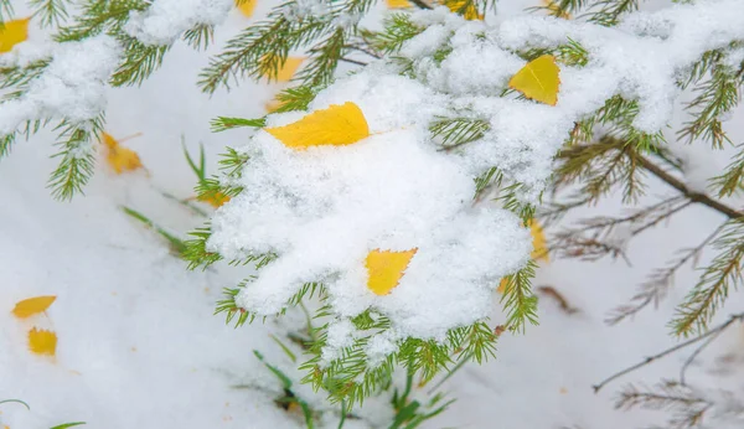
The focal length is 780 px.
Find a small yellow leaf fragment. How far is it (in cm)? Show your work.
Pixel: (325, 128)
Edge pixels: (267, 132), (366, 120)
Size in pixels = sqrt((366 - 267)^2 + (132 - 120)^2) = 100 px
True size ≈ 4.7 cm
Depth = focal length * true size / size in pixels = 780 * 4.7 / 100 = 36.7 cm
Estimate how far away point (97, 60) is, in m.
0.450
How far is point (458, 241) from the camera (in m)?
0.376
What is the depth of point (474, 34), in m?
0.403
